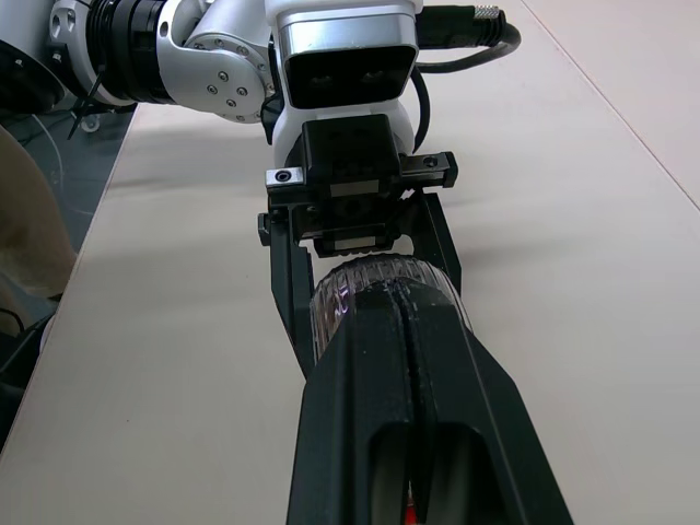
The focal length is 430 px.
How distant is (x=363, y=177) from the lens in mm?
162

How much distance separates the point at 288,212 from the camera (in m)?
0.17

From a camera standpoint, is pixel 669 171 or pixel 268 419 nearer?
pixel 268 419

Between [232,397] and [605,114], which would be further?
[605,114]

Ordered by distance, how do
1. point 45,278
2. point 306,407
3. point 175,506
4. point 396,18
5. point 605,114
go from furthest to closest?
point 45,278
point 605,114
point 175,506
point 396,18
point 306,407

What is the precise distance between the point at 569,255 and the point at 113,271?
0.886ft

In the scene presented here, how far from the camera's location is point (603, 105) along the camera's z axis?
332 millimetres

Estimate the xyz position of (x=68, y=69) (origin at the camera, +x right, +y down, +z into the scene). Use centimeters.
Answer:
(-15.9, -10.5, 23.2)

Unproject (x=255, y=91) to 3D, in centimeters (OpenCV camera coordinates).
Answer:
(-5.3, -8.8, 22.2)

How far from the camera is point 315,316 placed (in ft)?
0.40

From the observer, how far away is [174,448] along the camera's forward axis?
7.42 inches

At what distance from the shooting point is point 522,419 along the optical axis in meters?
0.06

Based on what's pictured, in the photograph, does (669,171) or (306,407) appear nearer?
(306,407)

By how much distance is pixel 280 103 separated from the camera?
0.686ft

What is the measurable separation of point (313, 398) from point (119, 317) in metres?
0.21

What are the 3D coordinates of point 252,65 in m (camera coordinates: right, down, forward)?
(-0.053, -0.098, 0.213)

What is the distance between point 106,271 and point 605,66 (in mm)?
419

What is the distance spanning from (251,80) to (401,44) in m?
0.12

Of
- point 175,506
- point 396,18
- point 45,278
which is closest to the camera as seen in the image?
point 396,18

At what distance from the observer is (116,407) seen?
203 mm

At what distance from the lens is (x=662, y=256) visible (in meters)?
0.24

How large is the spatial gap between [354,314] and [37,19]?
265 millimetres

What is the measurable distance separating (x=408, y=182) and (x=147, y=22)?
0.16 metres
